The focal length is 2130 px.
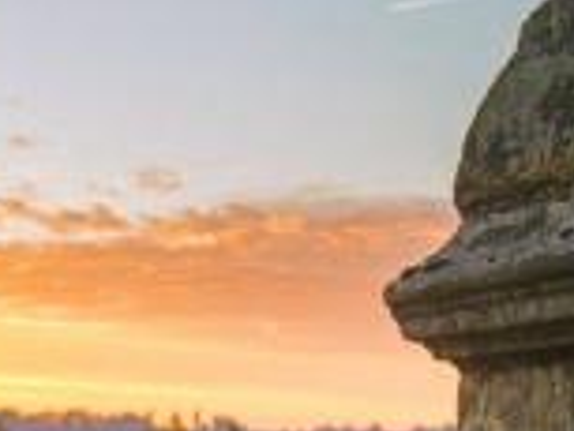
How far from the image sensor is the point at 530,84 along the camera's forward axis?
336cm

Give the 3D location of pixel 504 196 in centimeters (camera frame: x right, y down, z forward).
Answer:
(34, -3, 336)

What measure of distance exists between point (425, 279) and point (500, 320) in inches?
9.7

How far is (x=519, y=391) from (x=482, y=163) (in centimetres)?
38

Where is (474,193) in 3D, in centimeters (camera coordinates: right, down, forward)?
(31, -4, 347)

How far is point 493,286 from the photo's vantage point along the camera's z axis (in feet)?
10.3

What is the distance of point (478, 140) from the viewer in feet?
11.5

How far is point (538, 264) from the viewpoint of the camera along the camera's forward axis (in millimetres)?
2965

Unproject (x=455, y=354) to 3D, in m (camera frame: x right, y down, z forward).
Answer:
(0.27, 0.23, 3.47)

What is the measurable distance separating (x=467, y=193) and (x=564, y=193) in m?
0.37

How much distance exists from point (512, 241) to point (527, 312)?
0.54 feet

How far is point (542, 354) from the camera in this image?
10.5 feet

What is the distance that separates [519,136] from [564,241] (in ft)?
1.36

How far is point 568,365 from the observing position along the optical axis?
3173mm

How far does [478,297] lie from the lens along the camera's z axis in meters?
3.21

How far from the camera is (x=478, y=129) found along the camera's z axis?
3.55 m

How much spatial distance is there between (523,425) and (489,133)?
49 cm

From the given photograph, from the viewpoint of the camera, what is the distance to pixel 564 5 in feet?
11.2
